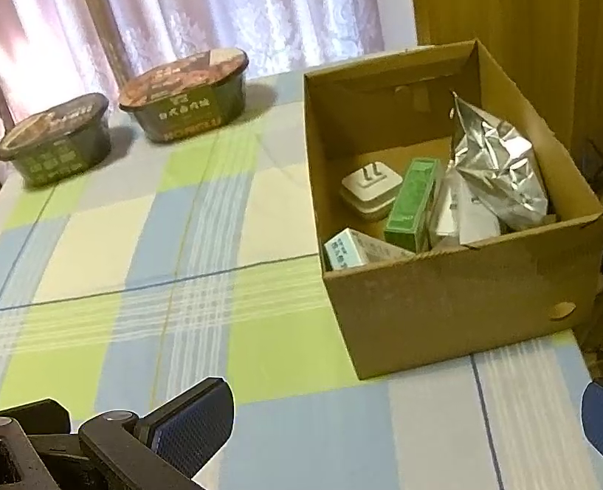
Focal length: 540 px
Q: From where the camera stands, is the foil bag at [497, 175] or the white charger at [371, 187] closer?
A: The foil bag is nearer.
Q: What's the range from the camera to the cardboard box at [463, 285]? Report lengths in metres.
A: 0.387 m from the camera.
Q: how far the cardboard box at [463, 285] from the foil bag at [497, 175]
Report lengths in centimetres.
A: 14.5 cm or so.
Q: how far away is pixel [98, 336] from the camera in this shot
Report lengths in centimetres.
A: Maybe 58.3 cm.
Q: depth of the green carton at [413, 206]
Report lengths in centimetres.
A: The depth is 51.7 cm.
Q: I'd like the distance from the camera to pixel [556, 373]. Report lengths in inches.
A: The camera is 16.1 in from pixel [556, 373].
